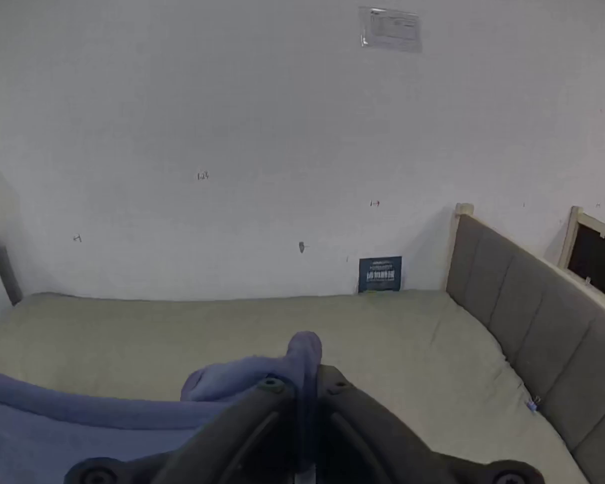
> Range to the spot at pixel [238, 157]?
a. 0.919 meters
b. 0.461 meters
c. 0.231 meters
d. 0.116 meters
a. 0.919 meters
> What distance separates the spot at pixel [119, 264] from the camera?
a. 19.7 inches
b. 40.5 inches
b. 40.5 inches
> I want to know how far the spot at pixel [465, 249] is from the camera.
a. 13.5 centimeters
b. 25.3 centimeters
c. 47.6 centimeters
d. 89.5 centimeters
d. 89.5 centimeters
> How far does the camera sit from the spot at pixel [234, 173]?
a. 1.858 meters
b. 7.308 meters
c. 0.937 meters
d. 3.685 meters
c. 0.937 meters
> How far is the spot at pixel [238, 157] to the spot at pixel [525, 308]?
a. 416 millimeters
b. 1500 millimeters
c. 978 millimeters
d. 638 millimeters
c. 978 millimeters
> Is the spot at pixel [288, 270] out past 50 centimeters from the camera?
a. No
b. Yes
b. Yes
